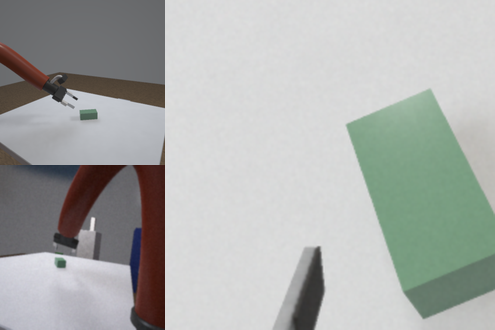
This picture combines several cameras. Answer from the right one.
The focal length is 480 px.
direct distance the spot at (x=302, y=31)–the block seen at (x=429, y=206):
7.3 inches
the spot at (x=225, y=209) camera range:
10.4 inches
further back: the spot at (x=313, y=192) or the block seen at (x=429, y=206):
the spot at (x=313, y=192)
lens-to-spot at (x=451, y=187) distance:
7.1 inches
the spot at (x=265, y=20) camera depth:
13.5 inches
